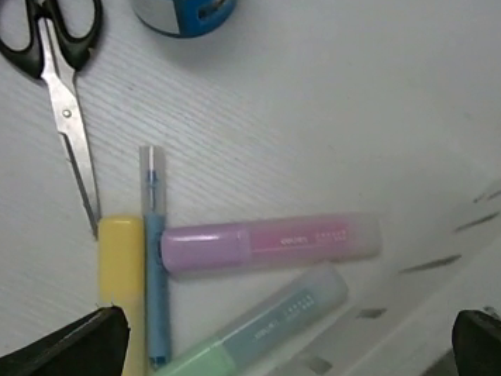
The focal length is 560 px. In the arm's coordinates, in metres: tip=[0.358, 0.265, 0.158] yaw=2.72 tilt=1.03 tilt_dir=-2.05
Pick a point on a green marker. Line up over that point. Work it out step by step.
Green marker: pixel (242, 341)
Where the gripper would land: (265, 329)
Offset right in the image ≈ -0.011 m
Offset up in the image ≈ -0.006 m
Image right, in the arm's axes = (cos(yaw), sin(yaw)) = (cos(2.72), sin(2.72)) = (-0.912, 0.409)
Image up, in the arm's axes = (-sin(yaw), cos(yaw)) = (-0.409, -0.912)
Move = offset right · image right + offset up · image up = -0.011 · (-0.912, 0.409) + (-0.006) · (-0.409, -0.912) = (0.012, 0.001) m
Goal = tip + move = (0.358, 0.265) + (0.012, 0.001) = (0.370, 0.266) m
Length of the move = √(0.012² + 0.001²) = 0.012 m
Lined up before the move (within 0.02 m)? 0.012 < 0.02, so yes
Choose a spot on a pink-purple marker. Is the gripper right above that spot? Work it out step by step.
Pink-purple marker: pixel (269, 245)
Where the gripper would land: (265, 329)
Offset right in the image ≈ 0.002 m
Offset up in the image ≈ 0.044 m
Image right, in the arm's axes = (cos(yaw), sin(yaw)) = (cos(2.72), sin(2.72)) = (-0.912, 0.409)
Image up, in the arm's axes = (-sin(yaw), cos(yaw)) = (-0.409, -0.912)
Move = offset right · image right + offset up · image up = 0.002 · (-0.912, 0.409) + 0.044 · (-0.409, -0.912) = (-0.020, -0.039) m
Goal = tip + move = (0.358, 0.265) + (-0.020, -0.039) = (0.338, 0.226) m
Length of the move = √((-0.020)² + (-0.039)²) = 0.044 m
Lined up (within 0.02 m)? 0.044 ≥ 0.02, so no
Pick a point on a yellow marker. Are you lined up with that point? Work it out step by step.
Yellow marker: pixel (123, 264)
Where the gripper would land: (265, 329)
Offset right in the image ≈ -0.073 m
Offset up in the image ≈ 0.033 m
Image right, in the arm's axes = (cos(yaw), sin(yaw)) = (cos(2.72), sin(2.72)) = (-0.912, 0.409)
Image up, in the arm's axes = (-sin(yaw), cos(yaw)) = (-0.409, -0.912)
Move = offset right · image right + offset up · image up = -0.073 · (-0.912, 0.409) + 0.033 · (-0.409, -0.912) = (0.053, -0.060) m
Goal = tip + move = (0.358, 0.265) + (0.053, -0.060) = (0.411, 0.205) m
Length of the move = √(0.053² + (-0.060)²) = 0.080 m
Lined up (within 0.02 m)? 0.080 ≥ 0.02, so no
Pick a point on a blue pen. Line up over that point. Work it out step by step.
Blue pen: pixel (155, 261)
Where the gripper would land: (265, 329)
Offset right in the image ≈ -0.058 m
Offset up in the image ≈ 0.036 m
Image right, in the arm's axes = (cos(yaw), sin(yaw)) = (cos(2.72), sin(2.72)) = (-0.912, 0.409)
Image up, in the arm's axes = (-sin(yaw), cos(yaw)) = (-0.409, -0.912)
Move = offset right · image right + offset up · image up = -0.058 · (-0.912, 0.409) + 0.036 · (-0.409, -0.912) = (0.038, -0.057) m
Goal = tip + move = (0.358, 0.265) + (0.038, -0.057) = (0.396, 0.208) m
Length of the move = √(0.038² + (-0.057)²) = 0.069 m
Lined up before the move (within 0.02 m)? 0.069 ≥ 0.02, so no
